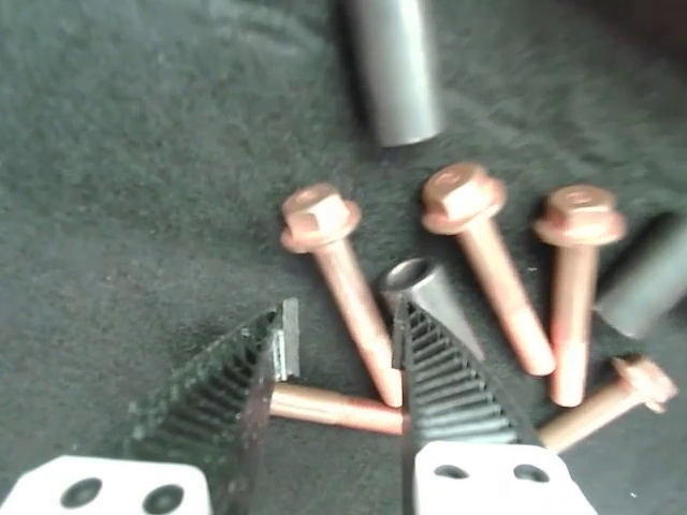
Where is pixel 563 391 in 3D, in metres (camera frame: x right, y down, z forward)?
(0.067, 0.042, 0.144)

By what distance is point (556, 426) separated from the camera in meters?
0.154

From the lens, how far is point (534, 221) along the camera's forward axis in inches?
5.01

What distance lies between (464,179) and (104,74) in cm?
8.4

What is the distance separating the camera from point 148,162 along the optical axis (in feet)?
0.383

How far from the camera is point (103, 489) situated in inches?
2.77

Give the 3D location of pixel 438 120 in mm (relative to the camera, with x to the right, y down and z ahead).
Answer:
(22, -28, 104)

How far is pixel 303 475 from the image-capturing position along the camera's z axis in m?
0.160

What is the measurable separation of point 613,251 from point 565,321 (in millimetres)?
23

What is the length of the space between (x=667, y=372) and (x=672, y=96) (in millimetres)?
84

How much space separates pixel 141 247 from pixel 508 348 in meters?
0.106

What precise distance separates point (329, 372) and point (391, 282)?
3.6cm

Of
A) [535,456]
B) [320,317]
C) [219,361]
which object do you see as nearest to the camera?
[535,456]

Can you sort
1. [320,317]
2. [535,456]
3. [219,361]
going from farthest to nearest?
[320,317]
[219,361]
[535,456]

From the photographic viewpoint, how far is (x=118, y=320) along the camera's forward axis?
0.133 metres

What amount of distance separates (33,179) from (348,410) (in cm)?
10.2

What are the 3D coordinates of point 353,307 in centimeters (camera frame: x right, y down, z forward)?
(0.5, 1.5, 12.6)

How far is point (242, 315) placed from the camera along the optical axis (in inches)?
5.30

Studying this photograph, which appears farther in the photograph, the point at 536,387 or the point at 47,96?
the point at 536,387

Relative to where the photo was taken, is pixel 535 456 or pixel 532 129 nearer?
pixel 535 456

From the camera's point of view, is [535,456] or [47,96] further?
[47,96]

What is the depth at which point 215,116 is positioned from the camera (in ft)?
0.372

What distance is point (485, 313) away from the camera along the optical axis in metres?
0.138
